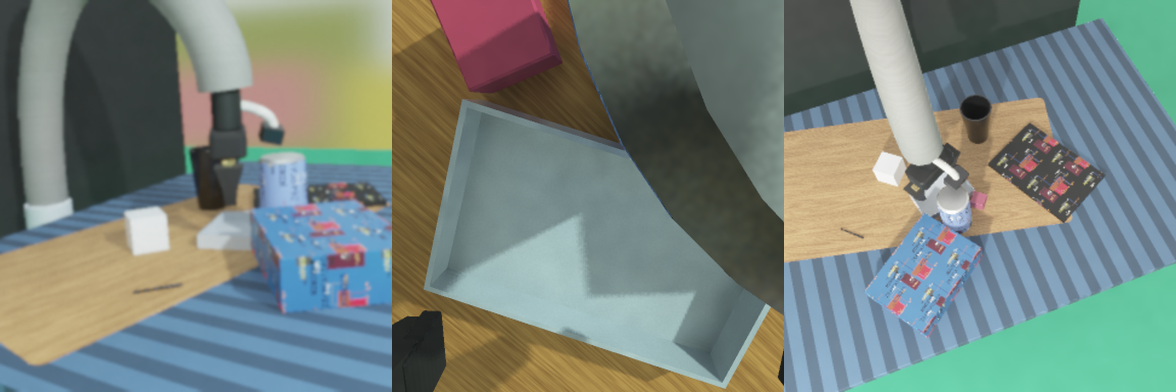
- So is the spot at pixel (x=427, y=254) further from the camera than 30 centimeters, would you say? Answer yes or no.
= No
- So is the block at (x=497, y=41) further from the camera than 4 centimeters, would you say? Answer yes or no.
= Yes
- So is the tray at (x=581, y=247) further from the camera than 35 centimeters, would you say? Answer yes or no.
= No
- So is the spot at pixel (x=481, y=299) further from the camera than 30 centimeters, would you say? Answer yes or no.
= No
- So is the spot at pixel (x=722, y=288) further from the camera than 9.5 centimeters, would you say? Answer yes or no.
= Yes
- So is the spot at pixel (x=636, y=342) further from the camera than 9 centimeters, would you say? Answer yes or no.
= Yes
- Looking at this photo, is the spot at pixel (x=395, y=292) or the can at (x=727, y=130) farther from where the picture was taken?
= spot at pixel (x=395, y=292)
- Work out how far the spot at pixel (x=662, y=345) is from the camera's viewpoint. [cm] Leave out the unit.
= 15.2
